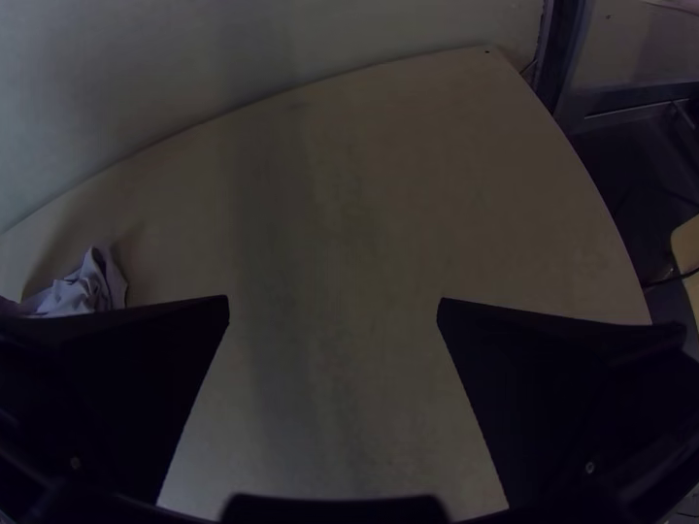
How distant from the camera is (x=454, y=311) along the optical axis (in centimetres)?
9.8

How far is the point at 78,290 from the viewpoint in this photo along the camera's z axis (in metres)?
0.32

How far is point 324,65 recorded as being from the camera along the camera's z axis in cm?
41.0

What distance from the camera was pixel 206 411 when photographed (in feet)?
0.96

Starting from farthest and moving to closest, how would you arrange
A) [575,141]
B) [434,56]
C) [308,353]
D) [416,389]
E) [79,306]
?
1. [575,141]
2. [434,56]
3. [79,306]
4. [308,353]
5. [416,389]

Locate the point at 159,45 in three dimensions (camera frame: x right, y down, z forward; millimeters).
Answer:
(-249, -278, 315)

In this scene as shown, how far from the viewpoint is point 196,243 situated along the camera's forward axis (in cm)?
36.1

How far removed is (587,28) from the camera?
0.35 metres

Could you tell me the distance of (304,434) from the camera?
271mm

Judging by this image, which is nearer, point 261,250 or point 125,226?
point 261,250

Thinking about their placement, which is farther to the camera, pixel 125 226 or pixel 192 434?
pixel 125 226

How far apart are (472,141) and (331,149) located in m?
0.16

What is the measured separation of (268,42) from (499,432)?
18.12 inches

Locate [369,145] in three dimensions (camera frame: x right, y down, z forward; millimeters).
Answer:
(23, -132, 362)

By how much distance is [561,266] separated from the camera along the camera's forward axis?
0.905 feet

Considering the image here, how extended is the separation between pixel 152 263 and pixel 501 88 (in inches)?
19.59

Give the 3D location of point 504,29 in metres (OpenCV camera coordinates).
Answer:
(0.246, -0.345, 0.378)

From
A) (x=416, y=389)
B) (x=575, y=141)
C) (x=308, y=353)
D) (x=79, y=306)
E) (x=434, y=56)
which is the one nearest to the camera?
(x=416, y=389)

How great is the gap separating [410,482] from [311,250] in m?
0.24

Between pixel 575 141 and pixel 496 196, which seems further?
pixel 575 141

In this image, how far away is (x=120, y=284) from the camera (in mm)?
349

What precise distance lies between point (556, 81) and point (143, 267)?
2.487 ft

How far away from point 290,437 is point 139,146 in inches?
19.82
